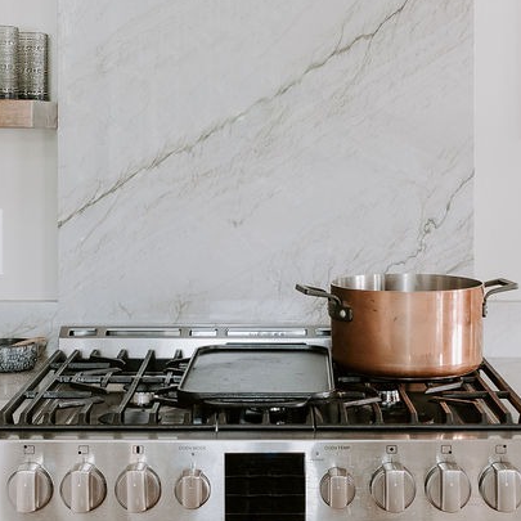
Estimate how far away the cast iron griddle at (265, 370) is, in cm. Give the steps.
Edges: (180, 380), (333, 377)
Physical size ≈ 25.7 cm
Size in pixels = √((333 - 180)² + (380 - 377)²) = 153 px
Focal length ≈ 970 px
Distance from the camera = focal length × physical size / size in pixels = 970 × 25.7 / 153 = 162.9 cm
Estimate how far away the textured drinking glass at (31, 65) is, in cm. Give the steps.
Edges: (33, 31), (33, 100)
Physical size ≈ 14.0 cm
Size in pixels = 100 - 31 = 69 px
Distance from the camera = focal length × physical size / size in pixels = 970 × 14.0 / 69 = 196.8 cm
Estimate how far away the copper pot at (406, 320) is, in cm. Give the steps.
Edges: (295, 289), (516, 289)
Physical size ≈ 37.4 cm
Size in pixels = 516 - 295 = 221 px
Distance from the camera = focal length × physical size / size in pixels = 970 × 37.4 / 221 = 164.2 cm
